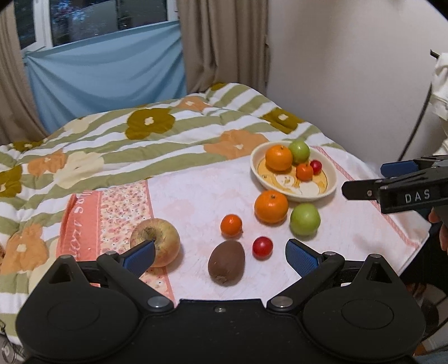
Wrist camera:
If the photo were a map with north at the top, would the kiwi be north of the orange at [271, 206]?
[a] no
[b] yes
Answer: a
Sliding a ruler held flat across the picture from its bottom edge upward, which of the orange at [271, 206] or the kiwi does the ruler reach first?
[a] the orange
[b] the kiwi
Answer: b
